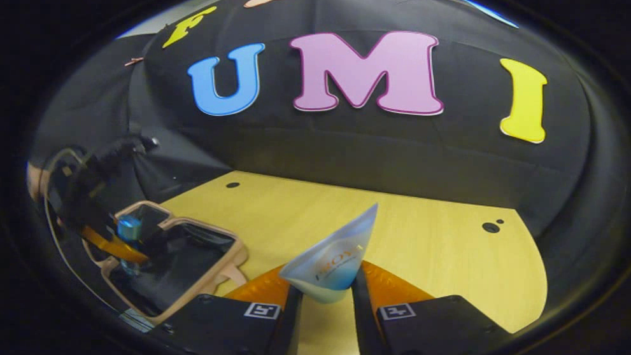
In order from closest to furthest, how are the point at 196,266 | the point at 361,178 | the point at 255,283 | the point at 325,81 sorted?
the point at 255,283, the point at 196,266, the point at 325,81, the point at 361,178

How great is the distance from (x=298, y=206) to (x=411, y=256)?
332 mm

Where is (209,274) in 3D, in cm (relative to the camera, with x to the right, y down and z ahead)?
(-16.5, 15.8, 21.8)

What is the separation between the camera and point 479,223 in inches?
14.91

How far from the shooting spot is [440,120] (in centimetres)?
38.0

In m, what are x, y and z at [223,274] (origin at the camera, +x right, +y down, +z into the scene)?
(-0.149, 0.167, 0.238)

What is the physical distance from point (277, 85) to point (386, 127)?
0.33m

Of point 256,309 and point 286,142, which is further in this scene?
point 286,142

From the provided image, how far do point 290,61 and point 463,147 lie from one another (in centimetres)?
53.0

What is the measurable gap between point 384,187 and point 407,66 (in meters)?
0.42

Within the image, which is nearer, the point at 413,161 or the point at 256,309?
the point at 256,309

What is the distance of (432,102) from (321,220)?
44.0 centimetres

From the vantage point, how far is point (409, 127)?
429 mm

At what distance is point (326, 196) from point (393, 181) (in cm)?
20.8

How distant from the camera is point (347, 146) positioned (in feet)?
1.75

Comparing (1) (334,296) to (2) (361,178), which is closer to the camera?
(1) (334,296)

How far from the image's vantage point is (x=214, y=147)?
2.229 feet

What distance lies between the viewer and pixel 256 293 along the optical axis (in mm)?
85

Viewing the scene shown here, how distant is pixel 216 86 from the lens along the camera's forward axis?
1.681ft

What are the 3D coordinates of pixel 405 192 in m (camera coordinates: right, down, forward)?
(0.280, 0.047, 0.551)

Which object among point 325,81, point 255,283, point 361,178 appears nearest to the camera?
point 255,283

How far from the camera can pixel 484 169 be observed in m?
0.39

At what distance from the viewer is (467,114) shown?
1.094ft
